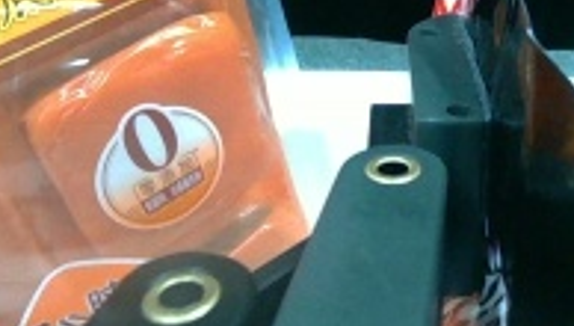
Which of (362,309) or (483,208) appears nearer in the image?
(362,309)

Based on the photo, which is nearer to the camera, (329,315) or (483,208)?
(329,315)

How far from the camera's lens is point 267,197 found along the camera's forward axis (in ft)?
0.713

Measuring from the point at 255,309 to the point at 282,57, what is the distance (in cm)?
14.8

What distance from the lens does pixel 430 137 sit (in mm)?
89

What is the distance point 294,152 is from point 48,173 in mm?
83

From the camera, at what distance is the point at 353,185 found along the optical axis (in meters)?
0.077

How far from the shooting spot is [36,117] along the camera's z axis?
6.43 inches

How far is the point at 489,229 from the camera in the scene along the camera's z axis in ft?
0.303

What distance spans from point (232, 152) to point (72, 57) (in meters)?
0.053

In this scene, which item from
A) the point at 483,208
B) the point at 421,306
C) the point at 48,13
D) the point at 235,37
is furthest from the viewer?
the point at 235,37

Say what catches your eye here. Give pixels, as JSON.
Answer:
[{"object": "dark glossy pouch", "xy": [537, 232]}]

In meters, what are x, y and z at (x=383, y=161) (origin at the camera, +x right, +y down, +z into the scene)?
(0.012, 0.000, 0.081)

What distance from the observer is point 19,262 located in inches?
6.80

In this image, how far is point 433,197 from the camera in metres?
0.074

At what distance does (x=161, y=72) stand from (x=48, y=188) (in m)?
0.038

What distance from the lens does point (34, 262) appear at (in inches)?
6.89

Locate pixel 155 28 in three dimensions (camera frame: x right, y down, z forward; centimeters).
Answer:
(-3.2, -3.5, 17.1)
